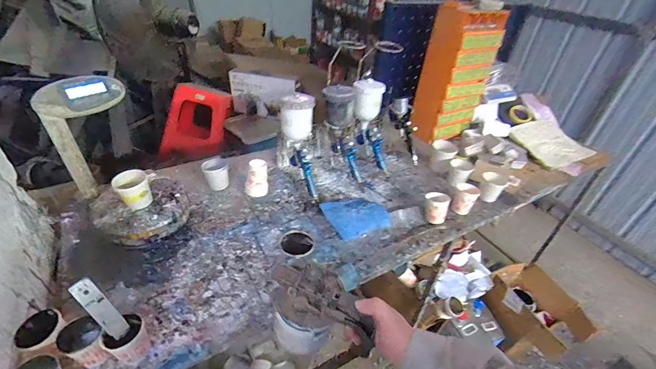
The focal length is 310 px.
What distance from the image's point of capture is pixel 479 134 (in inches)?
48.51

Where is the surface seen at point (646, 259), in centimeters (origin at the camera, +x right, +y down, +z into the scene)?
(156.9, 37.0, 154.7)

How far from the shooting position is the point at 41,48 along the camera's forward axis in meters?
1.420

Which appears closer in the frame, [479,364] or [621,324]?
[479,364]

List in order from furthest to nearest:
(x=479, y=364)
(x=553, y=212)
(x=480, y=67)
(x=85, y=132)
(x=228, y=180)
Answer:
1. (x=553, y=212)
2. (x=85, y=132)
3. (x=480, y=67)
4. (x=228, y=180)
5. (x=479, y=364)

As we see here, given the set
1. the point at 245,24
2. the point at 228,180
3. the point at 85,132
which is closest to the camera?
the point at 228,180

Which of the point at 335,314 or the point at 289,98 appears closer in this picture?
the point at 335,314

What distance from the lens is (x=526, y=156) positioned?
111.8 cm

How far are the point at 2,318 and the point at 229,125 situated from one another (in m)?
1.294

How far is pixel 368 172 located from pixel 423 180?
18.8 centimetres

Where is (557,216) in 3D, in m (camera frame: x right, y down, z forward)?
(1.431, 0.199, 1.956)

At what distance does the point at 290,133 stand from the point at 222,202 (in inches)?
11.23

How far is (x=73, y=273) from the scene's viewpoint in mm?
705

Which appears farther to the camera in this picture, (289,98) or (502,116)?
(502,116)

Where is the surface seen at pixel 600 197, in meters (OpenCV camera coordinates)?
(0.867, 0.040, 1.000)

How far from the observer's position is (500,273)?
4.191ft

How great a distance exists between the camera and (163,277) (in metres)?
0.721

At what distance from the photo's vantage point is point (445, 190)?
1.019 metres

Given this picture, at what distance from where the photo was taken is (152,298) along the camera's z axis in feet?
2.236

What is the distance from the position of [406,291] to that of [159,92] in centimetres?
178.5

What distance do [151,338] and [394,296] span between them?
0.849m

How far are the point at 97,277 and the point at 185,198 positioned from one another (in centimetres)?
25.5

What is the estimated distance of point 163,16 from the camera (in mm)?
1431
